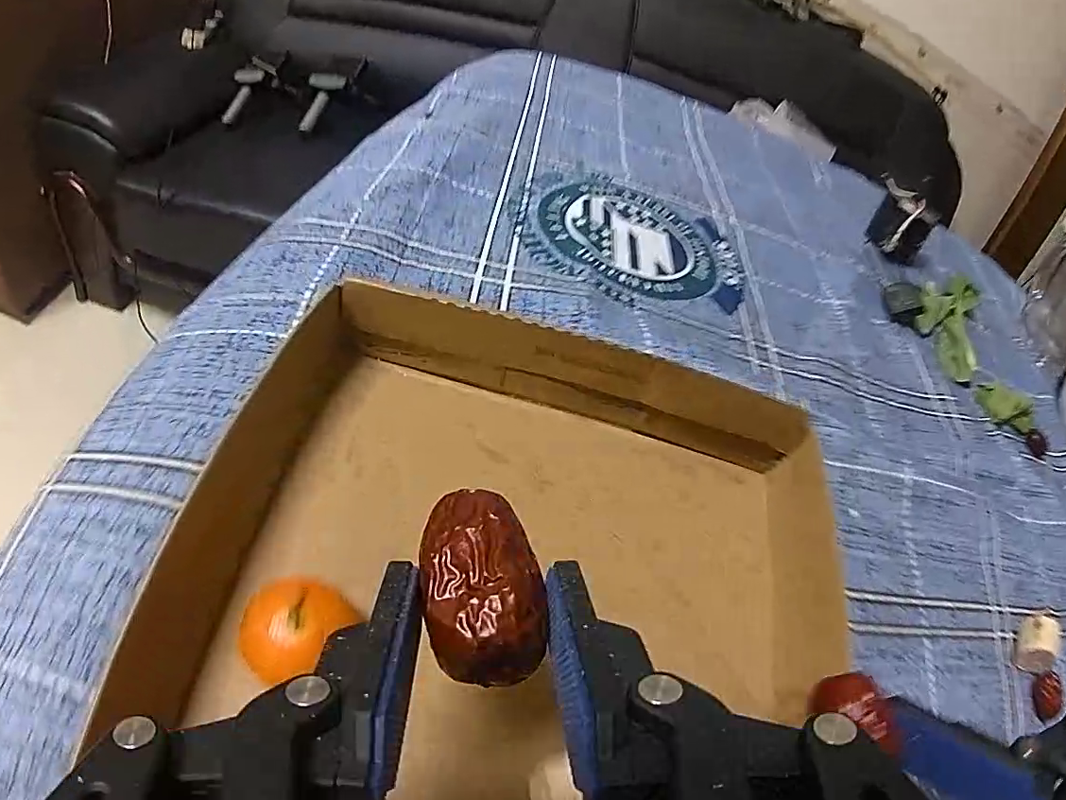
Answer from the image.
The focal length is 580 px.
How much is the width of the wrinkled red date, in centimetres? I'd put it at 2.5 cm.
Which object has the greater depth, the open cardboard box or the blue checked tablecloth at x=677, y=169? The blue checked tablecloth, I'd say.
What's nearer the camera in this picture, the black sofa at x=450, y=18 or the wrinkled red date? I'd say the wrinkled red date.
